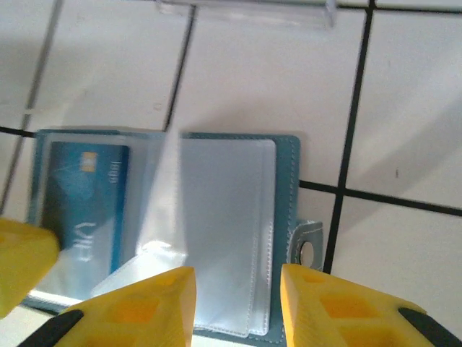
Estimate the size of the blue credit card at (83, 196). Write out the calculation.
True size: about 7.1 cm
Endpoints: (77, 270), (88, 143)
Apparent size = sqrt((88 - 77)^2 + (270 - 143)^2) = 127 px
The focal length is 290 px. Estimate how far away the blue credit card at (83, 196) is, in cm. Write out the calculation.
Distance from the camera = focal length * true size / apparent size = 290 * 7.1 / 127 = 16.2 cm
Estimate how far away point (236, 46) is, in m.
0.163
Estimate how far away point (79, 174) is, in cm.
16.2
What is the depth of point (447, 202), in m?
0.132
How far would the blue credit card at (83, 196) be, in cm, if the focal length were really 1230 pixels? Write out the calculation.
Distance from the camera = focal length * true size / apparent size = 1230 * 7.1 / 127 = 68.8 cm
